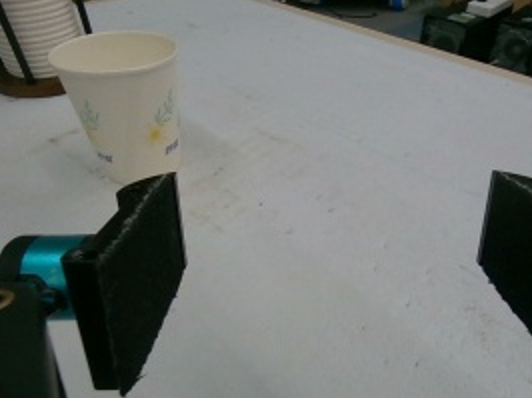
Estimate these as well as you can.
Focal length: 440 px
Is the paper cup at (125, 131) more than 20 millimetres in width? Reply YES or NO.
YES
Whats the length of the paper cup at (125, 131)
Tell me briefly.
96 millimetres.
